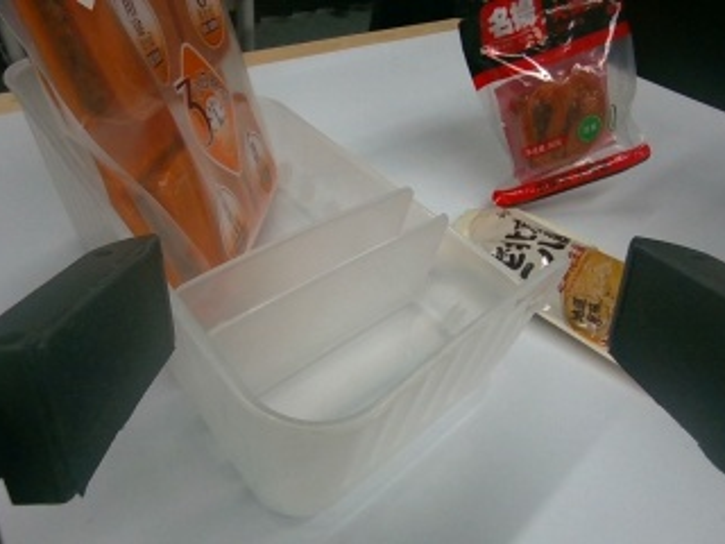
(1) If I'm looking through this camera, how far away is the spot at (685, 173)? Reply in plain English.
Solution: I'd say 16.7 inches.
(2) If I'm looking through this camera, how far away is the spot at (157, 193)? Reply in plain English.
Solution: I'd say 6.9 inches.
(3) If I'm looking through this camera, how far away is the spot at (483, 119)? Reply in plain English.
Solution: I'd say 17.8 inches.
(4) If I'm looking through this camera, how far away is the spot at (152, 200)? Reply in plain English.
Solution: I'd say 6.5 inches.
